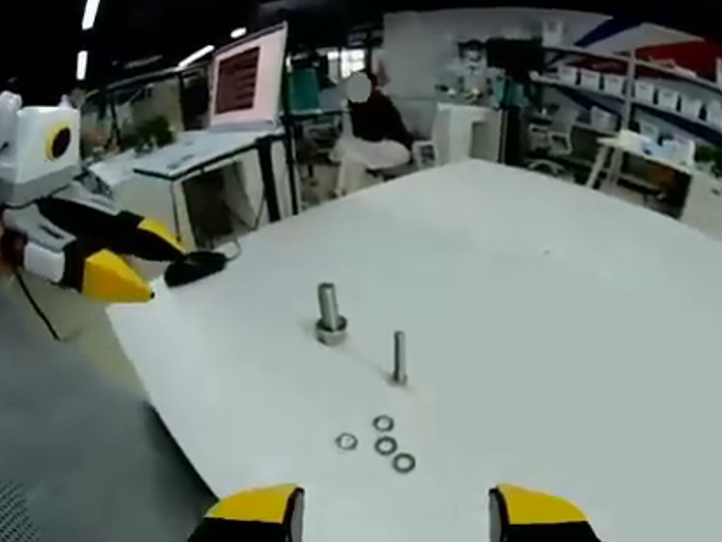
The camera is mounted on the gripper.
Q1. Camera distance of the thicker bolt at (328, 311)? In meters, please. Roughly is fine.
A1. 0.39 meters

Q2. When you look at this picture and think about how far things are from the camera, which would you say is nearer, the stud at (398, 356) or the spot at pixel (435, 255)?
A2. The stud at (398, 356)

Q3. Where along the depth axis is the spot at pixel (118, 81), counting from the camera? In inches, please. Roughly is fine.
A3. 163 inches

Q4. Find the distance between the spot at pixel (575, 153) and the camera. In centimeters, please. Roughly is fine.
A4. 394 centimeters

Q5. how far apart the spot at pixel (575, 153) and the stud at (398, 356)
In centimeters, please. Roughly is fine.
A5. 474 centimeters

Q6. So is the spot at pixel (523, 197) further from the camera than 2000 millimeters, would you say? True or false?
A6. False

